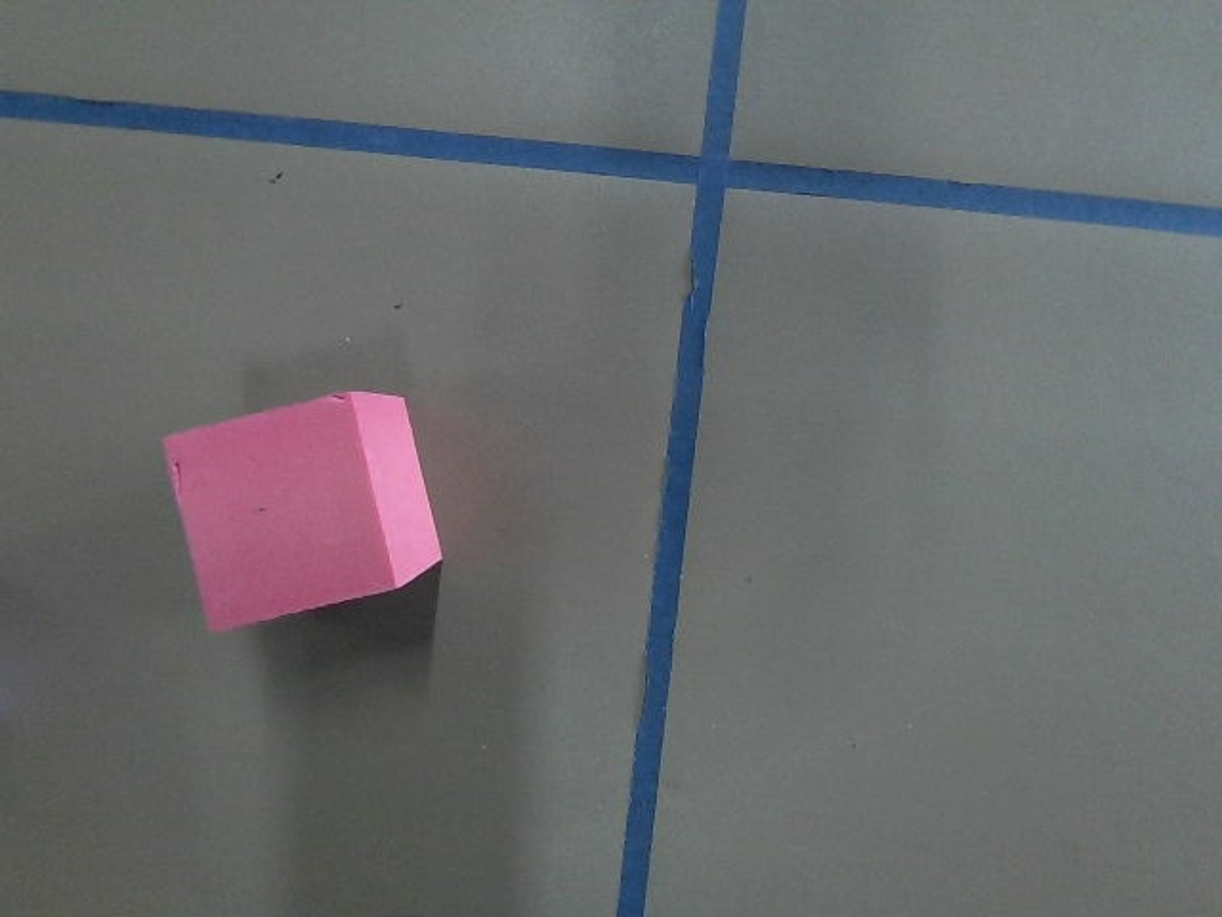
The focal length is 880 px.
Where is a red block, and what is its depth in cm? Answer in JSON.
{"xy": [298, 507], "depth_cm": 26.7}
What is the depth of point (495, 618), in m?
0.33
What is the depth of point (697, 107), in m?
0.32
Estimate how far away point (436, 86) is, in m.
0.32
